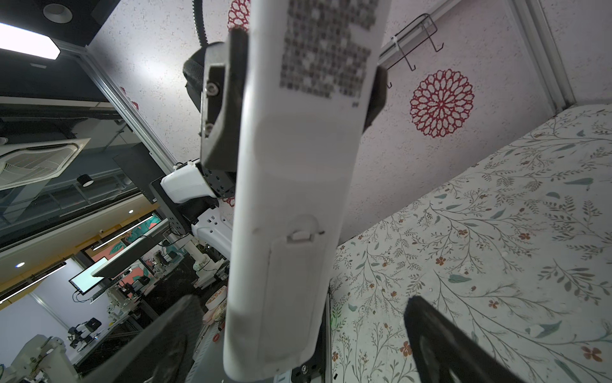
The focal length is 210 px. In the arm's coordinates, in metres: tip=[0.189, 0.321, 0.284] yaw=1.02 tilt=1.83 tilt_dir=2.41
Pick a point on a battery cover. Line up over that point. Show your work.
Battery cover: pixel (291, 291)
Where the gripper would land: (301, 308)
Offset right in the picture ≈ 0.002 m
Offset up in the picture ≈ -0.003 m
Picture right, in the arm's axes = (cos(yaw), sin(yaw)) = (cos(1.02), sin(1.02)) = (0.523, 0.852)
Picture up, in the arm's axes = (-sin(yaw), cos(yaw)) = (-0.852, 0.523)
Move = offset right × picture right + offset up × picture up = 0.002 × (0.523, 0.852) + (-0.003) × (-0.852, 0.523) = (0.004, 0.000) m
Target = tip + move = (0.189, 0.321) + (0.004, 0.000) = (0.193, 0.321) m
Distance to move = √(0.004² + 0.000²) = 0.004 m
Already lined up (within 0.02 m)? 0.004 < 0.02, so yes
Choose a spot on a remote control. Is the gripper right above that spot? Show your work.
Remote control: pixel (291, 166)
Where the gripper would land: (301, 308)
Offset right in the picture ≈ 0.030 m (as if seen from straight overhead; perspective puts the point's pixel left of the landing spot)
Offset up in the picture ≈ -0.009 m (as if seen from straight overhead; perspective puts the point's pixel above the landing spot)
Picture right, in the arm's axes = (cos(yaw), sin(yaw)) = (cos(1.02), sin(1.02)) = (0.523, 0.852)
Picture up, in the arm's axes = (-sin(yaw), cos(yaw)) = (-0.852, 0.523)
Move = offset right × picture right + offset up × picture up = 0.030 × (0.523, 0.852) + (-0.009) × (-0.852, 0.523) = (0.023, 0.021) m
Target = tip + move = (0.189, 0.321) + (0.023, 0.021) = (0.212, 0.342) m
Distance to move = √(0.023² + 0.021²) = 0.031 m
Lined up (within 0.02 m)? 0.031 ≥ 0.02, so no
